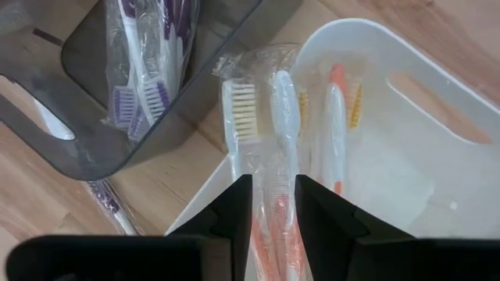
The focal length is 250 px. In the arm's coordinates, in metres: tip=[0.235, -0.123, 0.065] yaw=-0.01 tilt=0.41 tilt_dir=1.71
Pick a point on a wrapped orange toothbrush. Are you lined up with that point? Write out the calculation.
Wrapped orange toothbrush: pixel (278, 172)
Spot straight below the gripper: (273, 180)
Gap right in the image: about 0.002 m
Gap up in the image: about 0.004 m
Image right, in the arm's axes = (cos(yaw), sin(yaw)) = (cos(-0.01), sin(-0.01)) = (1.000, -0.010)
Image up, in the arm's axes = (-sin(yaw), cos(yaw)) = (0.010, 1.000)
Move = gap right * image right + gap up * image up = 0.002 * (1.000, -0.010) + 0.004 * (0.010, 1.000) = (0.002, 0.004) m
Goal = tip + move = (0.235, -0.123) + (0.002, 0.004) = (0.237, -0.119) m
Length of the move = sqrt(0.002^2 + 0.004^2) = 0.004 m
Lined up (within 0.02 m)? 0.004 < 0.02, so yes
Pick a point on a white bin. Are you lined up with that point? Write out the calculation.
White bin: pixel (391, 133)
Spot straight below the gripper: (273, 180)
Gap right in the image: about 0.087 m
Gap up in the image: about 0.028 m
Image right, in the arm's axes = (cos(yaw), sin(yaw)) = (cos(-0.01), sin(-0.01)) = (1.000, -0.010)
Image up, in the arm's axes = (-sin(yaw), cos(yaw)) = (0.010, 1.000)
Move = gap right * image right + gap up * image up = 0.087 * (1.000, -0.010) + 0.028 * (0.010, 1.000) = (0.087, 0.027) m
Goal = tip + move = (0.235, -0.123) + (0.087, 0.027) = (0.322, -0.096) m
Length of the move = sqrt(0.087^2 + 0.027^2) = 0.091 m
Lined up (within 0.02 m)? 0.091 >= 0.02, so no
